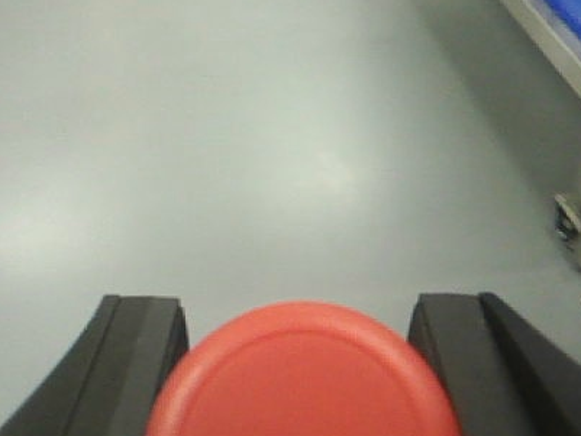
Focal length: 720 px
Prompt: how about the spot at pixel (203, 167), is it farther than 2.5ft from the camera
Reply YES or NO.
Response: YES

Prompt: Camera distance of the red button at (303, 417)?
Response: 0.3ft

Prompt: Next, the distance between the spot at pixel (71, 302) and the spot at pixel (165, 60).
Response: 2.7ft

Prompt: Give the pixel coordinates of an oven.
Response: Not in view

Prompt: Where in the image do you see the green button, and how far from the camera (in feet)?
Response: Green button not found

